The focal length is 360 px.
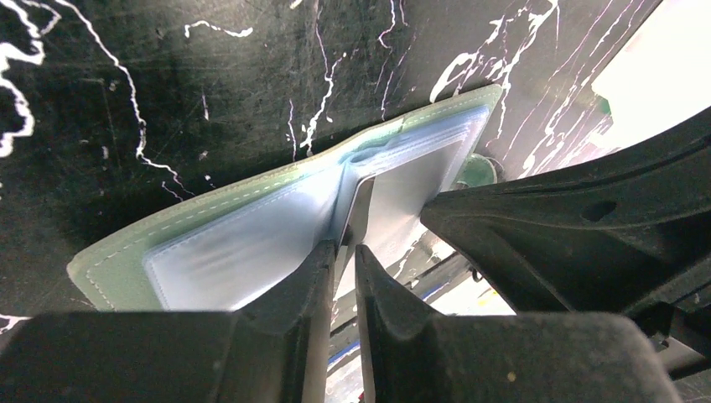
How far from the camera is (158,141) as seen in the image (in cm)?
7.6

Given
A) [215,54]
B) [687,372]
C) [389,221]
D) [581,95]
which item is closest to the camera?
[215,54]

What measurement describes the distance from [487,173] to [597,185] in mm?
86

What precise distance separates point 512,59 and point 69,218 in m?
0.156

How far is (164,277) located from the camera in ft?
0.331

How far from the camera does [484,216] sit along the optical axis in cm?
14.6

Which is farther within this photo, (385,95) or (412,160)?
(412,160)

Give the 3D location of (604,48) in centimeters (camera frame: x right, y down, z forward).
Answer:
(14.5, -8.8, 20.2)

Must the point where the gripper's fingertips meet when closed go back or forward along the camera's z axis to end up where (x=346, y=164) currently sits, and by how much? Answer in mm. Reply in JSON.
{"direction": "back", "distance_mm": 31}

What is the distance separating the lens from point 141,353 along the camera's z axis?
3.1 cm

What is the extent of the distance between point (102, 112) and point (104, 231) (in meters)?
0.032

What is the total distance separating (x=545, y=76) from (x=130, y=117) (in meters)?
0.184

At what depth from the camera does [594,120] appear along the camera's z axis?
313mm

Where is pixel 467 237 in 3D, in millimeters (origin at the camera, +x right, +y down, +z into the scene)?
(53, 14, 161)

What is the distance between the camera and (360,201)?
127mm

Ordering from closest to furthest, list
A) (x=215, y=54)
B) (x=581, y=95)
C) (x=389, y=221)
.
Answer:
(x=215, y=54) → (x=389, y=221) → (x=581, y=95)

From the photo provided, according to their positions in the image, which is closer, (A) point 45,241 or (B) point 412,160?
(A) point 45,241

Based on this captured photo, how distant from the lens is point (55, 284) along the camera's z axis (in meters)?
0.086

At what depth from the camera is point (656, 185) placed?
3.75 inches

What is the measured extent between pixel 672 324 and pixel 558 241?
39 mm

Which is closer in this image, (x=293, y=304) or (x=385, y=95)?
(x=293, y=304)

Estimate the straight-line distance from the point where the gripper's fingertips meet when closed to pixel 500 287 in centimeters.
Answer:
6.9

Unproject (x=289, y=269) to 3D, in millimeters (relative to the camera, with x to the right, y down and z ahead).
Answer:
(-23, 25, 139)

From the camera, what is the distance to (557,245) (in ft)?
0.420

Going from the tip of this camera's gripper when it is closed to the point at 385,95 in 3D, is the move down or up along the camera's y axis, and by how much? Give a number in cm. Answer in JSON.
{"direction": "up", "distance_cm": 5.2}

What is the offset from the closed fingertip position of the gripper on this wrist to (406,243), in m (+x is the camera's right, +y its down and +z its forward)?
(0.033, 0.003, 0.047)

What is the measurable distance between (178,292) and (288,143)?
0.056 meters
